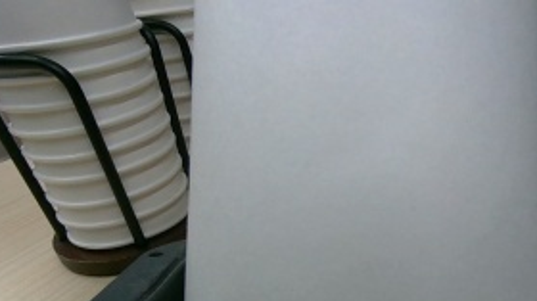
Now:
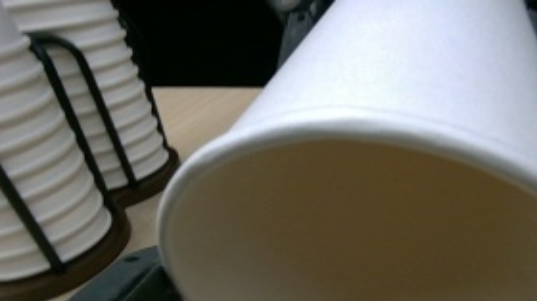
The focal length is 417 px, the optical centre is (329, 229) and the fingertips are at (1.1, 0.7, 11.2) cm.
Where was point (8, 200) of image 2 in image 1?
[105, 173]
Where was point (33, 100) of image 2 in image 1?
[137, 80]
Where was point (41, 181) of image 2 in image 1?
[135, 157]
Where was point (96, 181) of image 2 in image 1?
[183, 164]
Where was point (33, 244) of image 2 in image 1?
[121, 217]
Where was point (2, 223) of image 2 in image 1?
[98, 194]
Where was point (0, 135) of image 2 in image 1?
[106, 110]
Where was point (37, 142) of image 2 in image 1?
[136, 120]
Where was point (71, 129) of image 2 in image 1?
[168, 111]
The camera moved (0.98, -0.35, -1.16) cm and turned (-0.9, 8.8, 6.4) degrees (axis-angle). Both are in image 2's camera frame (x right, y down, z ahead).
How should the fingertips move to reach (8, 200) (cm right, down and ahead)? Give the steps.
In image 1: (105, 173)
Lens distortion: small
Corrected for the turn = (105, 173) rotated by (0.9, -8.8, -6.4) degrees = (8, 192)
Disparity in y = 192 − 200 = -8 px, too small to triangulate
Estimated depth ≈ 22.0 cm
Right of the camera ≈ -17.2 cm
Down from the camera ≈ -1.5 cm
From the fingertips = (right, down, depth) − fingertips = (-17.2, -1.5, 22.0) − (1.1, 0.7, 11.2) = (-18.3, -2.2, 10.8) cm
Between the fingers? no
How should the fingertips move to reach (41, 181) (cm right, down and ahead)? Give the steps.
In image 1: (135, 157)
Lens distortion: small, but the shift is too small to rely on once the turn is undone
Estimated depth ≈ 23.3 cm
Right of the camera ≈ -16.3 cm
Down from the camera ≈ -2.7 cm
From the fingertips = (right, down, depth) − fingertips = (-16.3, -2.7, 23.3) − (1.1, 0.7, 11.2) = (-17.4, -3.4, 12.1) cm
Between the fingers? no
